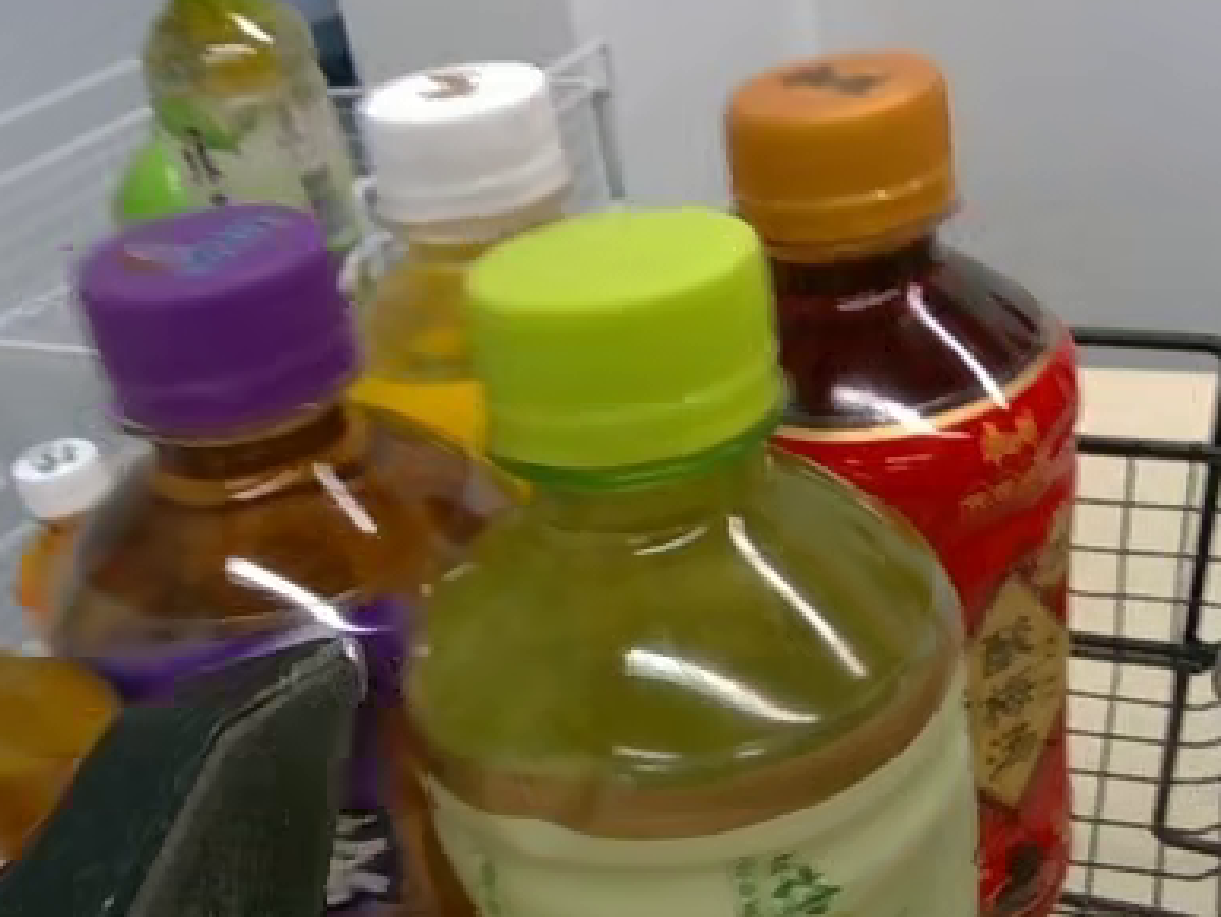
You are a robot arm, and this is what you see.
- Going left to right through the image, is the orange cap at 832,141 the first of the orange cap at 832,141 and the yellow bottle at 467,157 you would count?
- no
- Were the orange cap at 832,141 and the lime cap at 623,325 swapped, would the camera then see the lime cap at 623,325 to the left or right of the orange cap at 832,141?
- right
